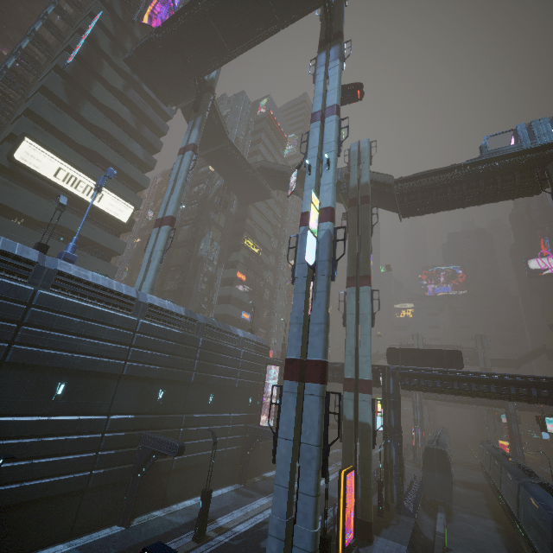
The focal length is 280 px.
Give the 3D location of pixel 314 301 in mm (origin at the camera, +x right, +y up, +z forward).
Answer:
(2017, -1368, 14836)

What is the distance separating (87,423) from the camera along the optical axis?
15680mm

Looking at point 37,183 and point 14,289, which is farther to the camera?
point 37,183

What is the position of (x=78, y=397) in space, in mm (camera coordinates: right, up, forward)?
(-11167, -6836, 15570)

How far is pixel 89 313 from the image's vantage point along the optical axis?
640 inches

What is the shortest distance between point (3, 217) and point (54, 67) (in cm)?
1618

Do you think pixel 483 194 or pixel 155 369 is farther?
pixel 483 194

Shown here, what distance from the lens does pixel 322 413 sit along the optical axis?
1261 cm

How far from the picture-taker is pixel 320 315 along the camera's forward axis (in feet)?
46.9

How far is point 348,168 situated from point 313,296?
22326 mm

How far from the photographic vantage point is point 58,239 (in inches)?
1038

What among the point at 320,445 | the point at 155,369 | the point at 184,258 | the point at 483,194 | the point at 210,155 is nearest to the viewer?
the point at 320,445

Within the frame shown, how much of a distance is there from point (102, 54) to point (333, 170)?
105 ft

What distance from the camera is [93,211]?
28.4 m

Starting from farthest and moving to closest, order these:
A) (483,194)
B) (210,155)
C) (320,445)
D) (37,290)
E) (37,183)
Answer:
(210,155), (483,194), (37,183), (37,290), (320,445)

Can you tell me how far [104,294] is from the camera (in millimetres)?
17578

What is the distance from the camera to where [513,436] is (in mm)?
42875

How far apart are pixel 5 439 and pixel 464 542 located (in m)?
33.0

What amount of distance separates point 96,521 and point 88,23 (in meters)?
44.0

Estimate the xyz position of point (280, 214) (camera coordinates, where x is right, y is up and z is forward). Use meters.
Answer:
(0.98, 15.54, 69.56)

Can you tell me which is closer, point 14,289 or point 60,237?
point 14,289

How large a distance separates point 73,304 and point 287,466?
46.4 ft

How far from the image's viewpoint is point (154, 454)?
57.0 feet
